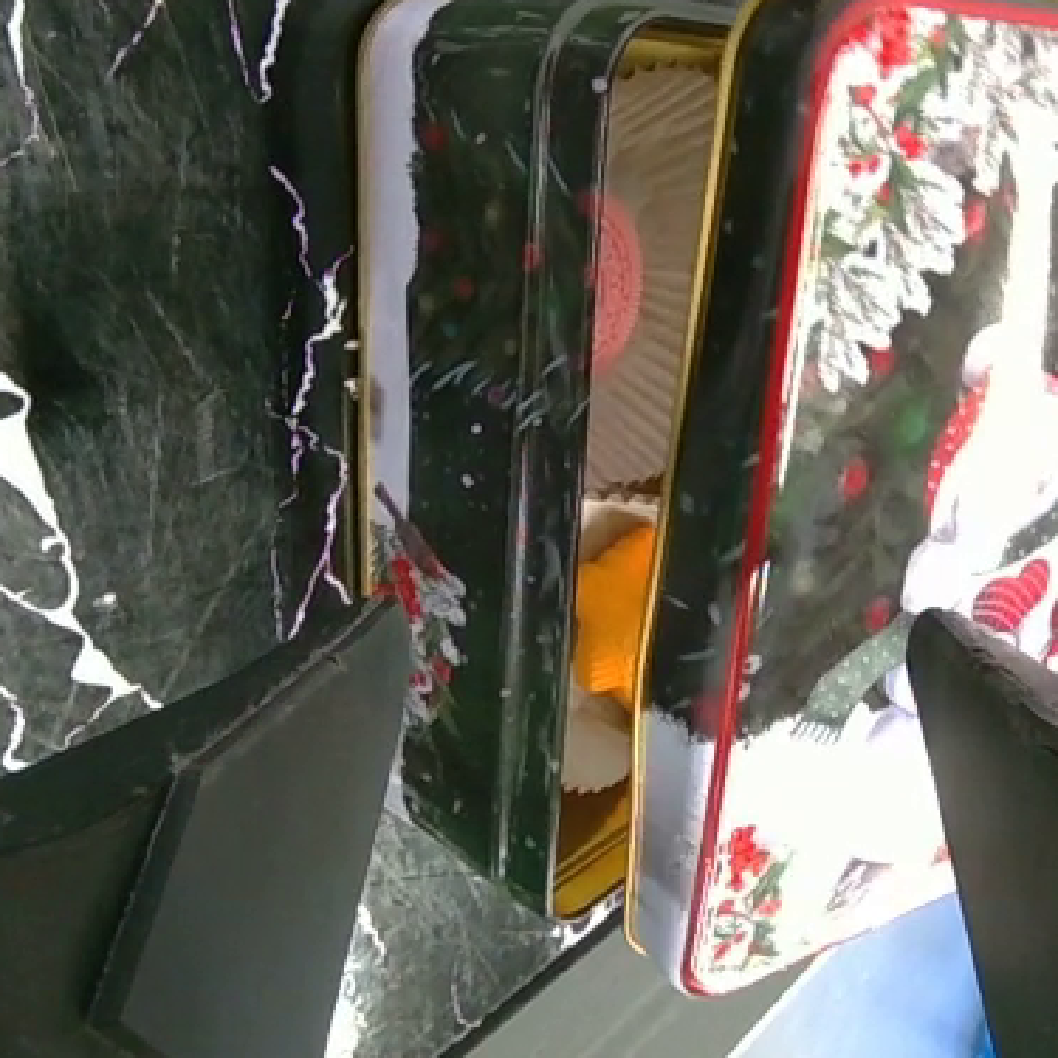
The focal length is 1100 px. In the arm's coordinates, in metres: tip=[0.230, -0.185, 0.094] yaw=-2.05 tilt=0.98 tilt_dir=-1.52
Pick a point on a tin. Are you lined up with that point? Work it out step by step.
Tin: at (475, 359)
Where the gripper would land, going straight down: (279, 459)
Error right in the picture ≈ 0.017 m
Error up in the picture ≈ 0.022 m
Picture right, in the arm's axes = (cos(yaw), sin(yaw)) = (cos(-2.05), sin(-2.05)) = (-0.461, -0.887)
Picture up, in the arm's axes = (-sin(yaw), cos(yaw)) = (0.887, -0.461)
Move = error right * picture right + error up * picture up = 0.017 * (-0.461, -0.887) + 0.022 * (0.887, -0.461) = (0.012, -0.025) m
Goal = tip + move = (0.230, -0.185) + (0.012, -0.025) = (0.242, -0.210) m
Distance to move = sqrt(0.012^2 + (-0.025)^2) = 0.028 m
Lined up (within 0.02 m)? 0.028 >= 0.02, so no
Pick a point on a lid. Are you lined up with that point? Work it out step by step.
Lid: at (1036, 418)
Where the gripper would land, going straight down: (279, 459)
Error right in the picture ≈ 0.066 m
Error up in the picture ≈ 0.016 m
Picture right, in the arm's axes = (cos(yaw), sin(yaw)) = (cos(-2.05), sin(-2.05)) = (-0.461, -0.887)
Picture up, in the arm's axes = (-sin(yaw), cos(yaw)) = (0.887, -0.461)
Move = error right * picture right + error up * picture up = 0.066 * (-0.461, -0.887) + 0.016 * (0.887, -0.461) = (-0.016, -0.066) m
Goal = tip + move = (0.230, -0.185) + (-0.016, -0.066) = (0.214, -0.251) m
Distance to move = sqrt((-0.016)^2 + (-0.066)^2) = 0.068 m
Lined up (within 0.02 m)? 0.068 >= 0.02, so no
